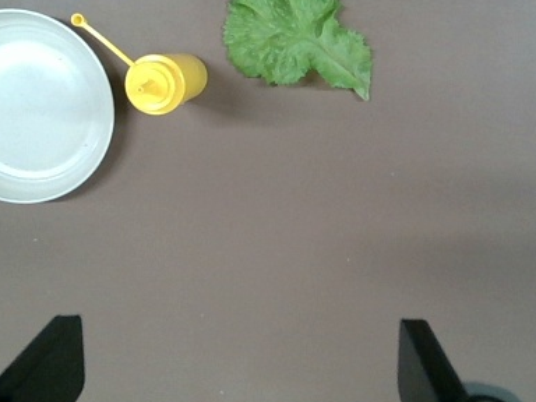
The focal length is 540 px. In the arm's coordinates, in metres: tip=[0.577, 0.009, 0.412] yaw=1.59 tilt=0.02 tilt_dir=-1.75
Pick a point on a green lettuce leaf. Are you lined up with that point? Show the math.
Green lettuce leaf: pixel (285, 34)
Going straight down, the gripper lands at: (274, 147)
Gap right in the picture ≈ 0.013 m
Gap up in the picture ≈ 0.117 m
Picture right, in the arm's axes = (cos(yaw), sin(yaw)) = (cos(1.59), sin(1.59)) = (-0.019, 1.000)
Picture up, in the arm's axes = (-sin(yaw), cos(yaw)) = (-1.000, -0.019)
Move = gap right × picture right + gap up × picture up = 0.013 × (-0.019, 1.000) + 0.117 × (-1.000, -0.019) = (-0.117, 0.011) m
Goal = tip + move = (0.577, 0.009) + (-0.117, 0.011) = (0.460, 0.020) m
Distance to move = √((-0.117)² + 0.011²) = 0.118 m
Lined up (within 0.02 m)? 0.118 ≥ 0.02, so no
